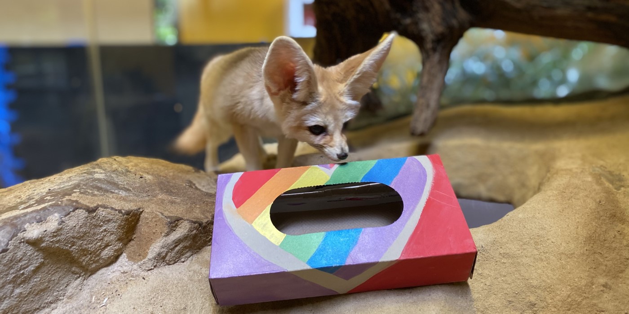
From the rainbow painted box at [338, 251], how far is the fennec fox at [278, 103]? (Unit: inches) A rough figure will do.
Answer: ~8 inches
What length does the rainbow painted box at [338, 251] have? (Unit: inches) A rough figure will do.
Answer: ~9 inches
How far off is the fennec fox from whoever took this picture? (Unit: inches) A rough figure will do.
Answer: ~21 inches
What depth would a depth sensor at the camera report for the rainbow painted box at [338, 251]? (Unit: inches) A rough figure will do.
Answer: ~15 inches
